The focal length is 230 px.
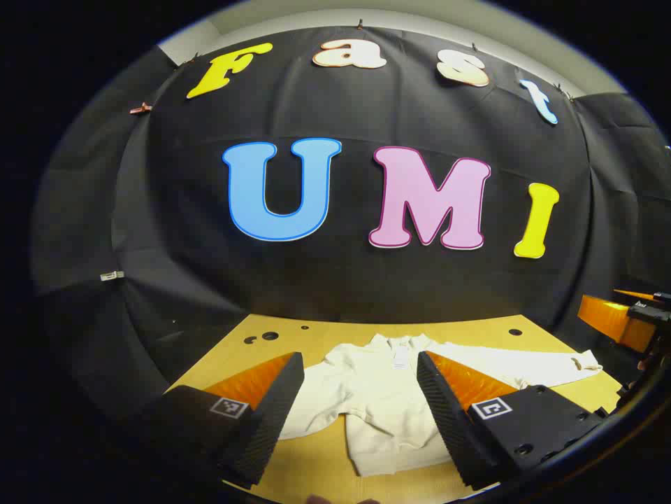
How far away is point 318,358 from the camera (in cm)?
54.8

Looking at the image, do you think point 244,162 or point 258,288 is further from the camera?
point 258,288

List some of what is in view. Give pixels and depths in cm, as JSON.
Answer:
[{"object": "wooden table", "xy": [474, 332], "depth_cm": 60.2}]

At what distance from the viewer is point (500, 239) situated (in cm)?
55.8

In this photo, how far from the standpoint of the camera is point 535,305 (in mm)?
617

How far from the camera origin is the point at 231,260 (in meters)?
0.690

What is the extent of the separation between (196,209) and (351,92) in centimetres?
63.2

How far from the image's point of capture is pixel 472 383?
85 mm

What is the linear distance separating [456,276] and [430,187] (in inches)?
12.60

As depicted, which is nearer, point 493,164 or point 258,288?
point 493,164

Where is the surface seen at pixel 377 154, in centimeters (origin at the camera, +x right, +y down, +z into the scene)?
(10.5, -29.3, 53.1)

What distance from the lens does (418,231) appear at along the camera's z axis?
0.581m

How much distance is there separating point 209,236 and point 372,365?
65.5cm

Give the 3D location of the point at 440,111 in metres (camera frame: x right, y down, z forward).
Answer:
(0.288, -0.469, 0.476)

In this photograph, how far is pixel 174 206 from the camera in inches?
24.71

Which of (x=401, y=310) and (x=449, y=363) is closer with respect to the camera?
(x=449, y=363)

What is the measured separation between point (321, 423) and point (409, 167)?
688mm

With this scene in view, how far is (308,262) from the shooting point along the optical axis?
0.665m
